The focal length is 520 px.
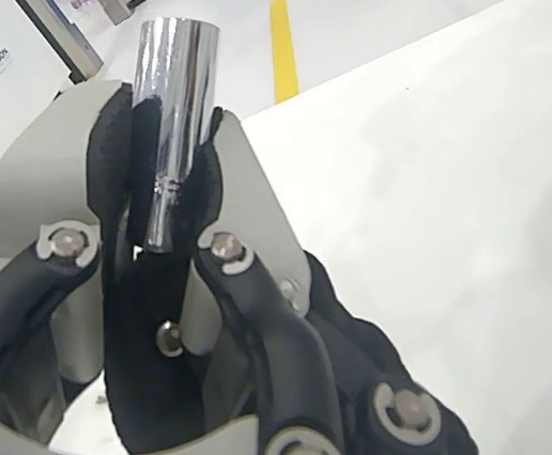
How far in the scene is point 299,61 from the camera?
2.214 meters

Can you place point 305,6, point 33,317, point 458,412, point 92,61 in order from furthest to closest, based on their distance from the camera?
point 92,61 → point 305,6 → point 458,412 → point 33,317

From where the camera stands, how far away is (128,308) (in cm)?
11.0

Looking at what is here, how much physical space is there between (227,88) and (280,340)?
7.881 ft

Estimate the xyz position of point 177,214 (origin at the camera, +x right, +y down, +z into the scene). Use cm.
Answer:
(-2.1, -0.2, 11.3)

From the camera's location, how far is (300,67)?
7.088 ft

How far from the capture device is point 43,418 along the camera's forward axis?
0.088 meters

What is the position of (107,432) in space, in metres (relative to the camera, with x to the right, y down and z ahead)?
(-0.128, 0.160, 0.407)

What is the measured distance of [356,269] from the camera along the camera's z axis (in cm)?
43.7

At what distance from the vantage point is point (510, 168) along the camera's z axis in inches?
17.28

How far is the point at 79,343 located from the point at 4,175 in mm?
35

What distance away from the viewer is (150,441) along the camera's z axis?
111 mm

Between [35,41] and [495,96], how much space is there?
369.4 centimetres

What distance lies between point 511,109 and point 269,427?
46.7 centimetres

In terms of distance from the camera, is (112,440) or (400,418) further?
(112,440)

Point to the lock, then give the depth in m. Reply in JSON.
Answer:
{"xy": [177, 88], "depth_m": 0.112}

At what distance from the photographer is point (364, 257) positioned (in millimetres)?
442

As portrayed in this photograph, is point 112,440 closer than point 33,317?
No
